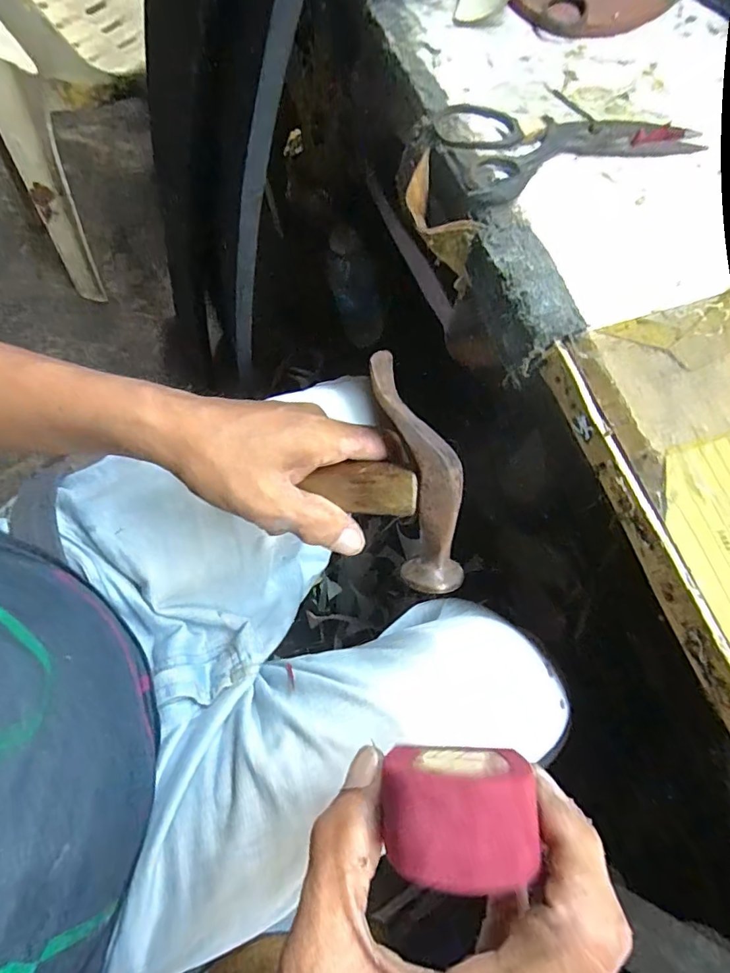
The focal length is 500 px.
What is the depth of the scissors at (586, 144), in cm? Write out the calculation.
Edge pixels: (433, 124), (704, 150)
Physical size across the view ≈ 17.3 cm
Size in the image = √((704 - 433)² + (150 - 124)²) = 272 px
Distance = focal length × physical size / size in the image = 500 × 17.3 / 272 = 31.8 cm
